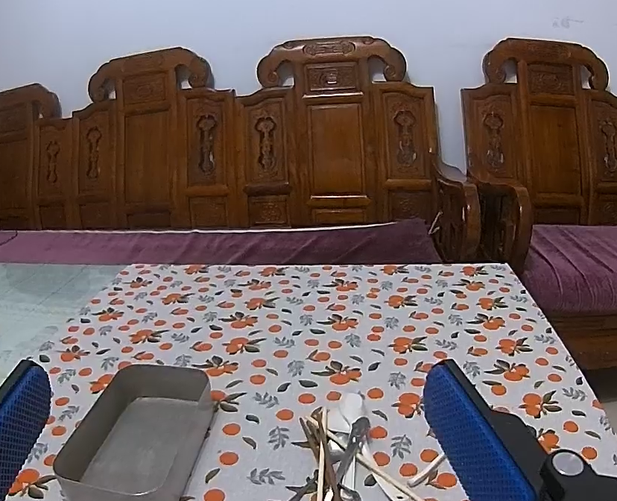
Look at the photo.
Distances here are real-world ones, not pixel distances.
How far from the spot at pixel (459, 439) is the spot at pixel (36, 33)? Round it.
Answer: They're about 216 centimeters apart.
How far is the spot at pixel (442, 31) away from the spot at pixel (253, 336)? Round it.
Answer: That's roughly 129 centimeters.
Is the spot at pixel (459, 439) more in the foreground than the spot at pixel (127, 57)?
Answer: yes
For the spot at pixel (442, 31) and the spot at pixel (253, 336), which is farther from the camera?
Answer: The spot at pixel (442, 31) is farther.
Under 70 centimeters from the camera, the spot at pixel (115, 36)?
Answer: no
